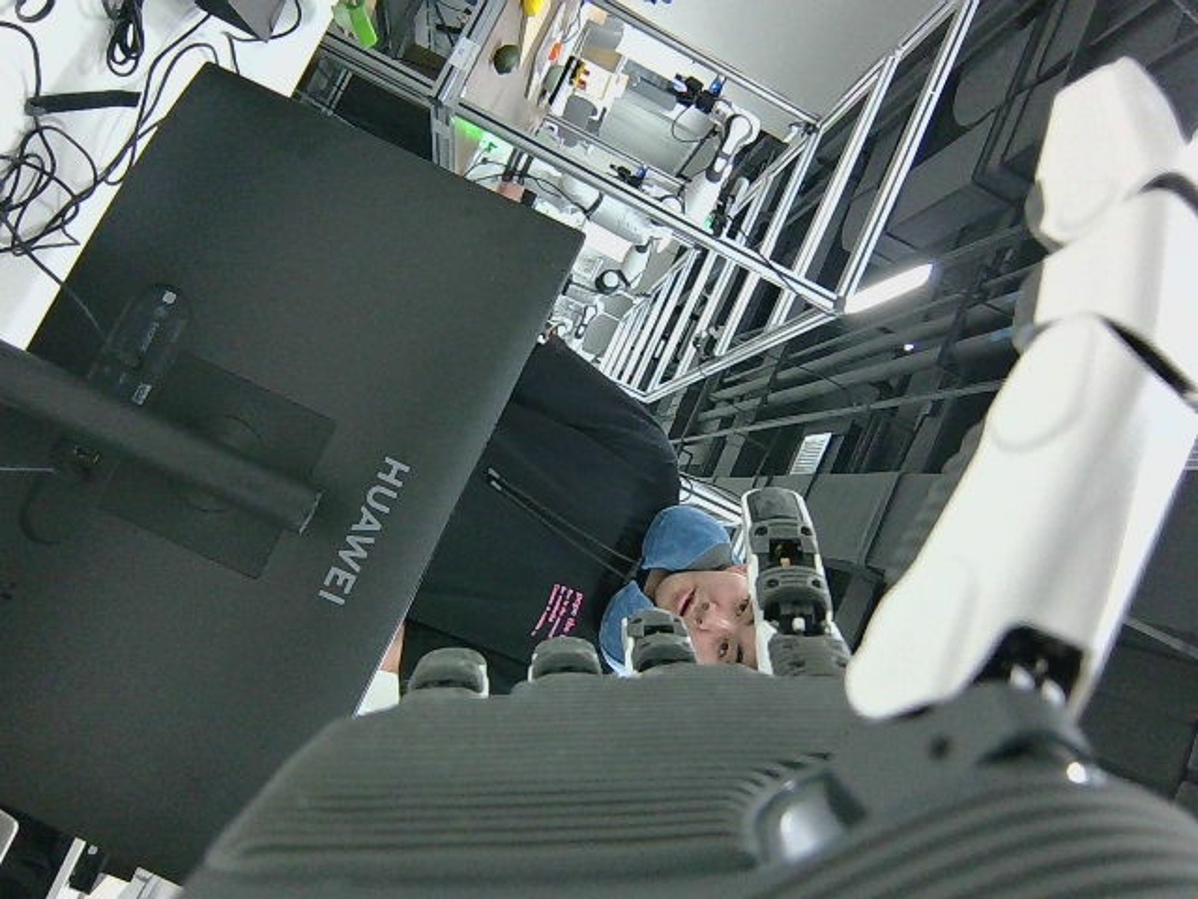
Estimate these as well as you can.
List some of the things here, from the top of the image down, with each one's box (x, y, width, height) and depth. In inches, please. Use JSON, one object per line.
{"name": "black Huawei monitor", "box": [0, 67, 580, 810], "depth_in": 24.5}
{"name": "black cable", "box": [0, 124, 99, 125], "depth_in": 27.0}

